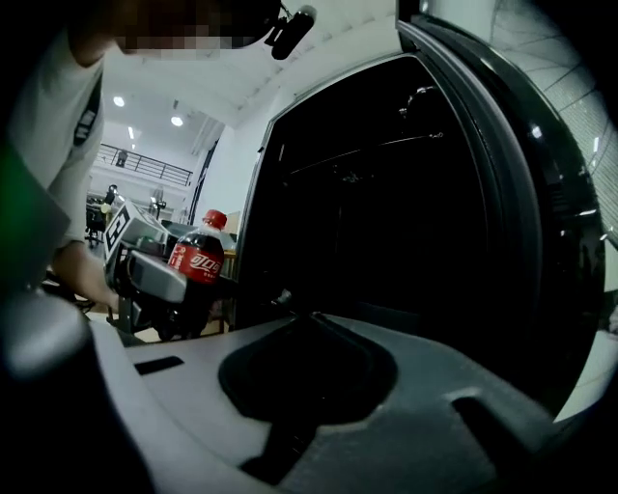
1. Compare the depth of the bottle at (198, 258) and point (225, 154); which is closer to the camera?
bottle at (198, 258)
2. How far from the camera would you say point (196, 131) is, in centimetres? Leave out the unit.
403.0
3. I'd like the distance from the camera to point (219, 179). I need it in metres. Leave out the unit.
1.761
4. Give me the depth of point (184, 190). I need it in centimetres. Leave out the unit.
504.7
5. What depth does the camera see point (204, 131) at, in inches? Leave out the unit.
161.1
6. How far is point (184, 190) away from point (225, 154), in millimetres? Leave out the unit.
5364
